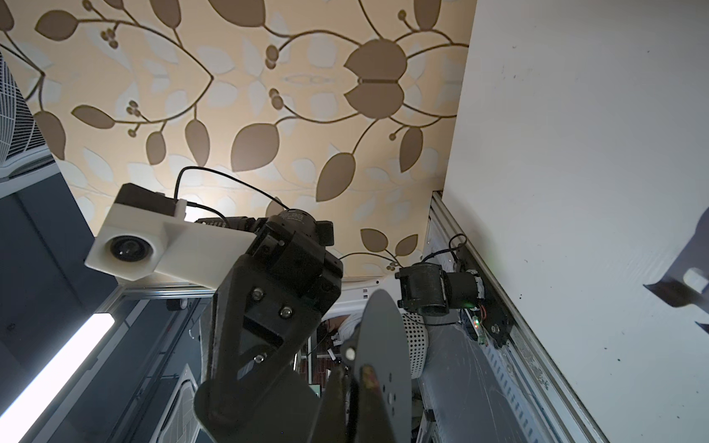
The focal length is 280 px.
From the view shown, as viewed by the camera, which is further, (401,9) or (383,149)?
(383,149)

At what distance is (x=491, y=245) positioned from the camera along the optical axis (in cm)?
50.0

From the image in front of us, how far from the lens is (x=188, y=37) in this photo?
0.589m

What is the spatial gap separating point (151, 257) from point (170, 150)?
62.3cm

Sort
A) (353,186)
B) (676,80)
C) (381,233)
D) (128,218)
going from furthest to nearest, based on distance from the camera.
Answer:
(381,233), (353,186), (676,80), (128,218)

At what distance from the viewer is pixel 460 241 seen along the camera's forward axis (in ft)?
1.990

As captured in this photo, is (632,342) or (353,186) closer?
(632,342)

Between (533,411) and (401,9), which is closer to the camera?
(533,411)

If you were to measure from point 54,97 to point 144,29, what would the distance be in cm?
26.7

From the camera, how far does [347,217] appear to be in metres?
0.806

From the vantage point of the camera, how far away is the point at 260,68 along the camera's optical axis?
62.0 centimetres

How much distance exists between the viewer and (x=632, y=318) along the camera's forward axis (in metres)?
0.262

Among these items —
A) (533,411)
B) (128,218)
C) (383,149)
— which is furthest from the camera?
(383,149)

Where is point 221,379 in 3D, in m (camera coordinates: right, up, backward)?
(-0.071, -0.079, -0.150)

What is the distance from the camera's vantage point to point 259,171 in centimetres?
73.2

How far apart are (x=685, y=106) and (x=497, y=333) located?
1.130 ft

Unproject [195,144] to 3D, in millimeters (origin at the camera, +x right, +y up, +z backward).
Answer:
(-391, 177, -693)

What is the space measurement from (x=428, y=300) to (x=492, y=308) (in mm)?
104

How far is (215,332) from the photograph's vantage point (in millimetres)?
171

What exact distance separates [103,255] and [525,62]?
1.706ft

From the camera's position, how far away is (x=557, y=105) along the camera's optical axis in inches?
13.62

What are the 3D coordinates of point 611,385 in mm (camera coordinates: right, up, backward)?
(257, -153, -282)

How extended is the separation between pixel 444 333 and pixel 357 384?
69.5 cm
